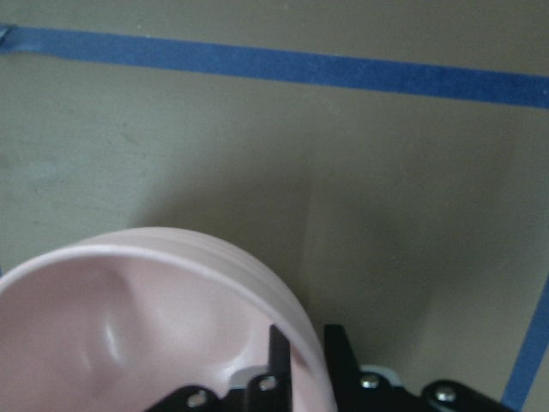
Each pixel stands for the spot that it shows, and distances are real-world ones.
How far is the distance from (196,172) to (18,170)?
2.97 inches

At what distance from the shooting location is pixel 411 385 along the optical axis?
0.576ft

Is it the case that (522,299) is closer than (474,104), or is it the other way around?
(474,104)

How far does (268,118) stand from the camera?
0.144 metres

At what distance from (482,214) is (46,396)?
17.0cm

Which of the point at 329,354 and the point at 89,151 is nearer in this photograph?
the point at 329,354

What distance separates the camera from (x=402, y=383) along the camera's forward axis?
17.5cm

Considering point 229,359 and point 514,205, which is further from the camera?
point 229,359

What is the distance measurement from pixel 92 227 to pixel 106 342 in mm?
48

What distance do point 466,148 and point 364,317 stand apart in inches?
3.06

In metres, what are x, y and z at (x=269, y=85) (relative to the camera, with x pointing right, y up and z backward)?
(-0.002, 0.043, -0.140)

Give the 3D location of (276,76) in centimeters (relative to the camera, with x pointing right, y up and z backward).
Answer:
(0.0, 4.5, -13.9)

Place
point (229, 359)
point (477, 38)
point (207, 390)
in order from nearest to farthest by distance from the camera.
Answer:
point (207, 390), point (477, 38), point (229, 359)

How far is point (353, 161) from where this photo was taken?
145 millimetres

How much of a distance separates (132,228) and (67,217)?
0.093ft

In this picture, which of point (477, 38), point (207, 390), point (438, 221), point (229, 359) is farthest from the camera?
point (229, 359)

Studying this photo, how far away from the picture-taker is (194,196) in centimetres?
15.7

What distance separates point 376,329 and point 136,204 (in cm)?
11.2

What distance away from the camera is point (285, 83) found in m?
0.139

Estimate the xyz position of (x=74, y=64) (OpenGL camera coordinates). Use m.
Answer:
(-0.074, 0.052, -0.146)

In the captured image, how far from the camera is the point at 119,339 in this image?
16.4 cm

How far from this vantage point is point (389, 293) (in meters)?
0.161

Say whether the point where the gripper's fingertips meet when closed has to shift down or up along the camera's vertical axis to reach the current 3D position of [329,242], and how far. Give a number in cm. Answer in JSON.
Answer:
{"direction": "up", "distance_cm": 4.4}

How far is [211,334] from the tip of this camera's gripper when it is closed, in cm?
4.1

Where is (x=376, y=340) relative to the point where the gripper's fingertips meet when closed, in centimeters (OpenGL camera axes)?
(3.1, 0.1, -0.9)

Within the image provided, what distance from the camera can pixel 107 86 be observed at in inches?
5.78

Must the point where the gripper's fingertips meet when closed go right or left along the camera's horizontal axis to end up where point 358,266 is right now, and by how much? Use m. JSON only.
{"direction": "right", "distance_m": 0.021}
